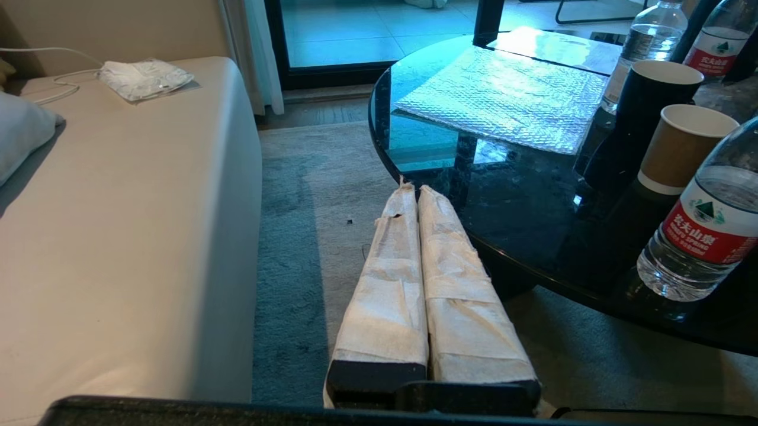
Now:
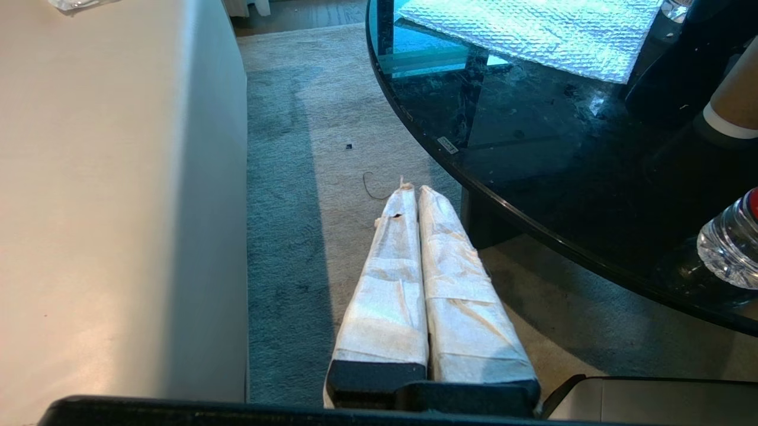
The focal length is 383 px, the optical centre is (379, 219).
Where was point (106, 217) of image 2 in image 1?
[153, 248]
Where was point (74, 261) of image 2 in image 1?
[125, 281]
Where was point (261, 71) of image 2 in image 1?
[273, 158]
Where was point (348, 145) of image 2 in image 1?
[349, 221]
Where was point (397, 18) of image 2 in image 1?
[393, 108]
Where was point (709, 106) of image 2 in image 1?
[641, 172]
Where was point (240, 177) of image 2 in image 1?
[254, 238]
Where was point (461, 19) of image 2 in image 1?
[443, 109]
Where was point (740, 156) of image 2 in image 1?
[669, 207]
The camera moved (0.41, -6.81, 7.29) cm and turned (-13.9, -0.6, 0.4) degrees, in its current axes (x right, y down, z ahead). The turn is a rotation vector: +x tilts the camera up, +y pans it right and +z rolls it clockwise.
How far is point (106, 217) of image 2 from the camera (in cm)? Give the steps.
In image 1: (153, 248)
Lens distortion: small
With the camera's turn undone = (153, 248) rotated by (13.9, 0.6, -0.4) degrees = (156, 156)
Parallax in y = 156 - 217 = -61 px
Pixels from centre = 156 - 219 = -63 px
Depth = (focal length * move down - pixels from centre * move ahead) / parallax = (383 * (-6.81) - (-63) * 7.29) / (-61) = (-2608.23 - (-459.27)) / (-61) = -2148.96 / (-61) = 35.2 cm
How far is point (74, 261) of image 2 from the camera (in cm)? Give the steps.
In image 1: (125, 281)
Lens distortion: small
With the camera's turn undone = (125, 281) rotated by (13.9, 0.6, -0.4) degrees = (133, 189)
Parallax in y = 189 - 261 = -72 px
Pixels from centre = 189 - 219 = -30 px
Depth = (focal length * move down - pixels from centre * move ahead) / parallax = (383 * (-6.81) - (-30) * 7.29) / (-72) = (-2608.23 - (-218.7)) / (-72) = -2389.53 / (-72) = 33.2 cm
